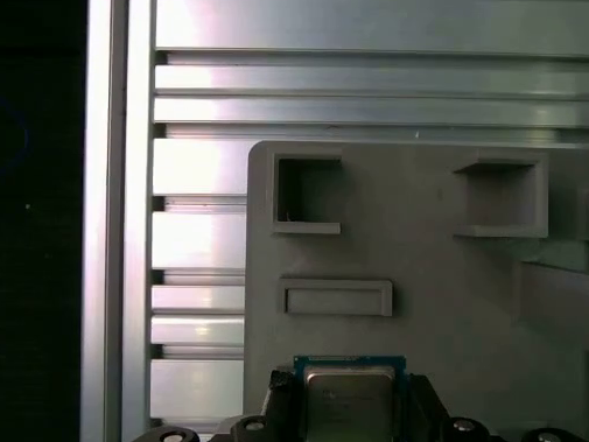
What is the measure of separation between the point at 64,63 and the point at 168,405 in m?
1.118

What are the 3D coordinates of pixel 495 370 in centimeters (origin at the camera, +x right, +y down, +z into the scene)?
(10.6, 7.9, 23.9)

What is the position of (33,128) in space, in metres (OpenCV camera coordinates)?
(-0.632, -0.224, 1.144)

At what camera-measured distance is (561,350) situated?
0.237 m

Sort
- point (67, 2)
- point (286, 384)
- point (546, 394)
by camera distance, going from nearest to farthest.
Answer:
point (286, 384), point (546, 394), point (67, 2)

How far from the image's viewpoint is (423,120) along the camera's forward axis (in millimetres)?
248

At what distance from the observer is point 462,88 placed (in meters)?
0.247

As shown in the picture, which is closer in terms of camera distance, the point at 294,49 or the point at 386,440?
the point at 386,440

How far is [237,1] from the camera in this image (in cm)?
25.2

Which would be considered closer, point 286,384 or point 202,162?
point 286,384

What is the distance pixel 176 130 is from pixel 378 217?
120 mm

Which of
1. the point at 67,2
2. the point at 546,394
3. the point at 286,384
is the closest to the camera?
the point at 286,384

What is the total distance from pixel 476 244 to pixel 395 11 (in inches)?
5.30

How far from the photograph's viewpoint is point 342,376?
14.6 centimetres

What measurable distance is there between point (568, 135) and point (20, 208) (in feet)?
3.980

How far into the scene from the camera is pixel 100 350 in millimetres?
256

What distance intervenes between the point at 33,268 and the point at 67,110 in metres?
0.390

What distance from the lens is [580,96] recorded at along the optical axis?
243mm

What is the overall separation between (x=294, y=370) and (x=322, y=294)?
8.4 centimetres

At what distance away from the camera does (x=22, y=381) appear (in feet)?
3.733

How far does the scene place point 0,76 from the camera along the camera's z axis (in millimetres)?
1147

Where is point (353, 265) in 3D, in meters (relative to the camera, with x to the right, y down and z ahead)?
(0.031, 0.023, 0.241)
